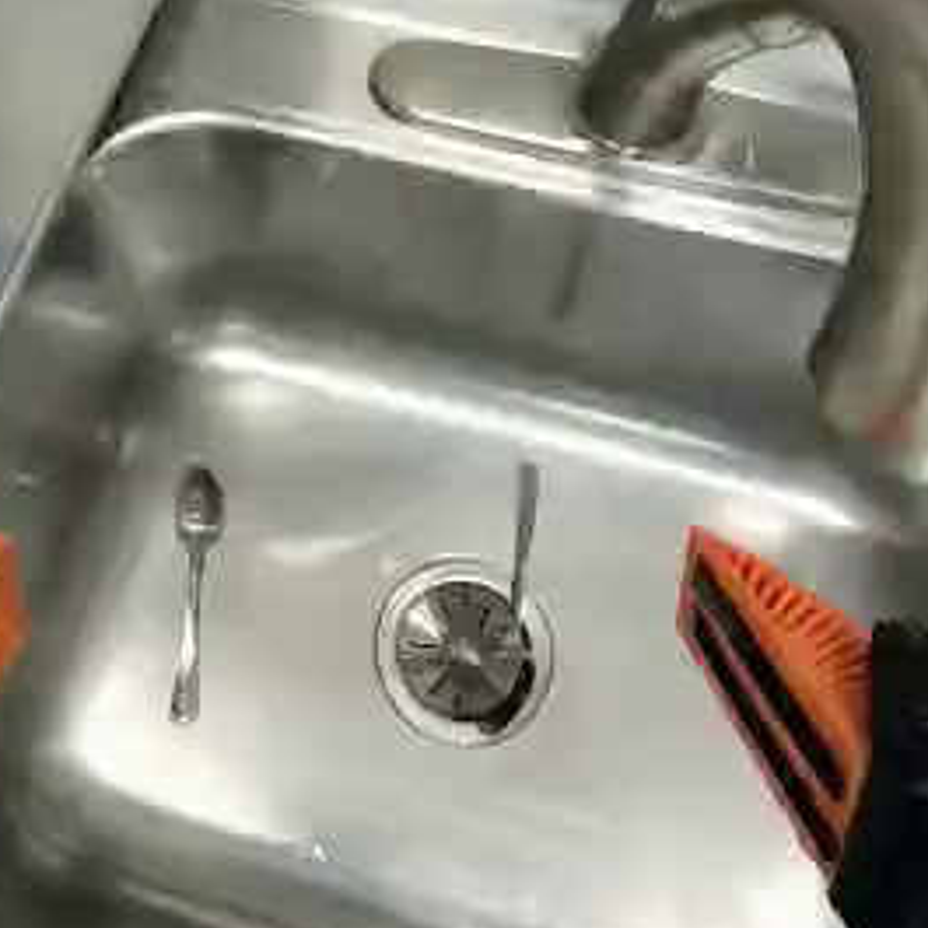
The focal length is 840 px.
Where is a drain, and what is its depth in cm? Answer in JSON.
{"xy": [464, 663], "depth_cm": 52.0}
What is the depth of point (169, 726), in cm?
50.5
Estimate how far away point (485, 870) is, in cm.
47.8
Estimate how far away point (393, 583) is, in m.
0.537
